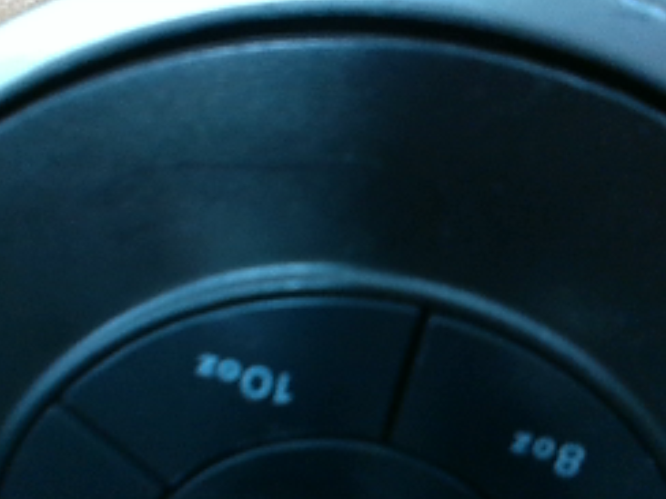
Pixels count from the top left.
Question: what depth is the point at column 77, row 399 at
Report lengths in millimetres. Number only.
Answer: 73

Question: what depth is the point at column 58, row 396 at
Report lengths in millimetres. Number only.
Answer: 73

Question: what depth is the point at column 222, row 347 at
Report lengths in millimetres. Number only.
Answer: 70

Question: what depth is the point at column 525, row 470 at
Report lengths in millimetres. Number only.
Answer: 73

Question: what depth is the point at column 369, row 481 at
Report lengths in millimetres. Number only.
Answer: 74

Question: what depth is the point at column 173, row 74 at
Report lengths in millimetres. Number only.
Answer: 63

